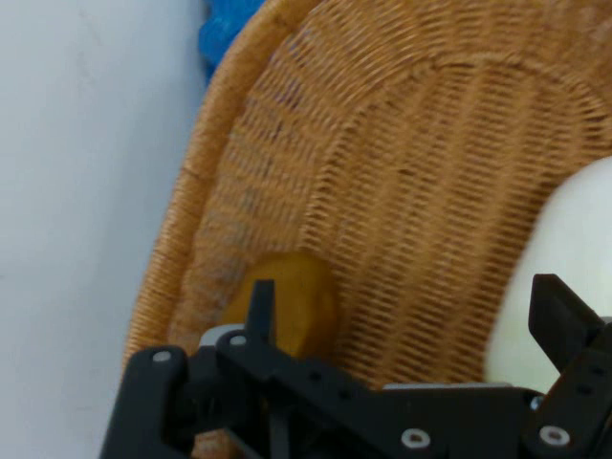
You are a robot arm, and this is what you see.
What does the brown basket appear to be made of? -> It appears to be made of woven wicker or a similar material.
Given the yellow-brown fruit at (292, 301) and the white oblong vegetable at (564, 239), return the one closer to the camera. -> Should be the white oblong vegetable.
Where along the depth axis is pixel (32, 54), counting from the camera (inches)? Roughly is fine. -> It's about 16 in away.
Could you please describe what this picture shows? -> The picture shows a close view from above of a black gripper over a container holding two rounded items, with a pale surface and a bit of something blue outside it.
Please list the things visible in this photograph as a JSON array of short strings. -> ["woven basket", "yellow-brown rounded object", "smooth white rounded object", "black gripper", "bright blue object", "pale surface"]
